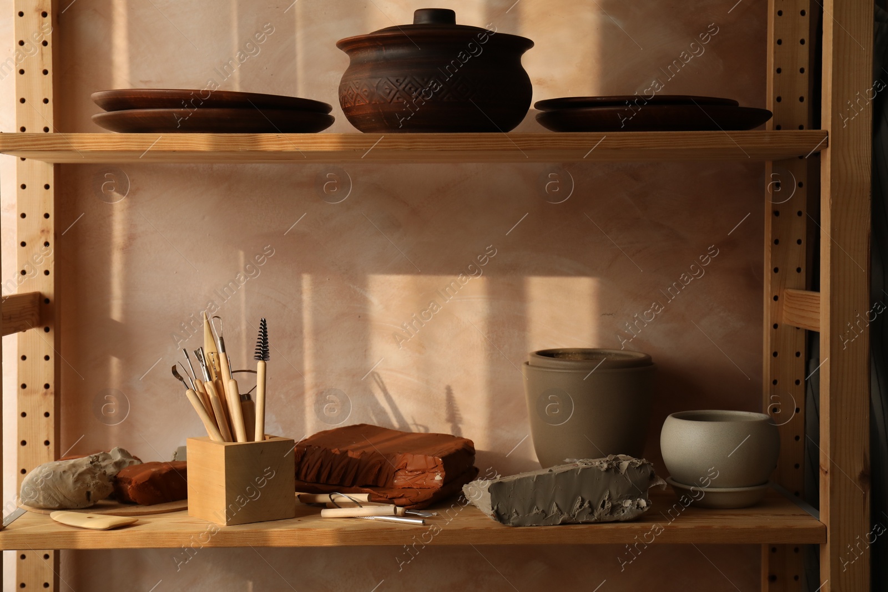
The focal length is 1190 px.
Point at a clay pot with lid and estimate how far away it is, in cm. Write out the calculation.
Location: (434, 77)
Endpoints: (342, 77), (528, 77)
Apparent size = 528 - 342 = 186 px
Physical size ≈ 19.8 cm
Depth = focal length × physical size / apparent size = 1190 × 19.8 / 186 = 126.7 cm
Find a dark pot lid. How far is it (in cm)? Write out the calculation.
Location: (432, 33)
Endpoints: (336, 44), (533, 41)
Apparent size = √((533 - 336)² + (44 - 41)²) = 197 px
Physical size ≈ 20.9 cm
Depth = focal length × physical size / apparent size = 1190 × 20.9 / 197 = 126.2 cm
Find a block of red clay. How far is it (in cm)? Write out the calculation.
Location: (397, 494)
Endpoints: (296, 490), (477, 476)
Apparent size = √((477 - 296)² + (490 - 476)²) = 182 px
Physical size ≈ 19.9 cm
Depth = focal length × physical size / apparent size = 1190 × 19.9 / 182 = 130.1 cm
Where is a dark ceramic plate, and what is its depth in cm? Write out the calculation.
Location: (213, 121)
Endpoints: (92, 119), (332, 121)
Apparent size = √((332 - 92)² + (121 - 119)²) = 240 px
Physical size ≈ 25.5 cm
Depth = focal length × physical size / apparent size = 1190 × 25.5 / 240 = 126.4 cm
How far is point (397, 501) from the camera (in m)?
1.299
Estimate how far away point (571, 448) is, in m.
1.360
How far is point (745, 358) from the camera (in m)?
1.494
